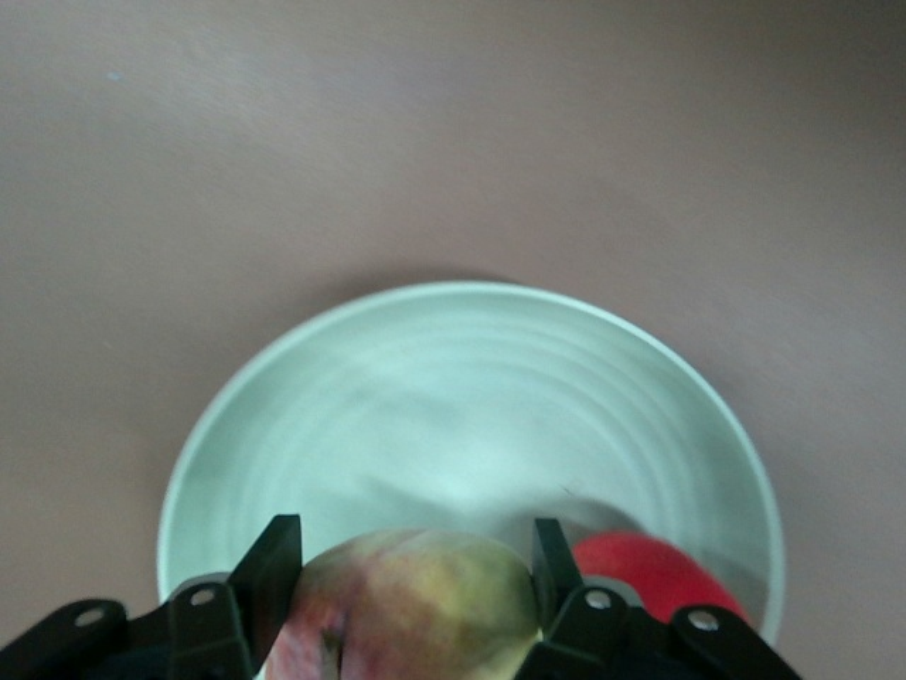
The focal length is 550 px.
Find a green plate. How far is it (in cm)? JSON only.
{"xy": [467, 398], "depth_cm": 21.0}
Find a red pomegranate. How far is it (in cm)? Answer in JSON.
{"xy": [644, 574], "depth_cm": 18.9}
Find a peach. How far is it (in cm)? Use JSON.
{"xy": [412, 602], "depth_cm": 13.2}
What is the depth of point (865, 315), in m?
0.21
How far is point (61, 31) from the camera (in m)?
0.19
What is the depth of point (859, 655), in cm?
23.1
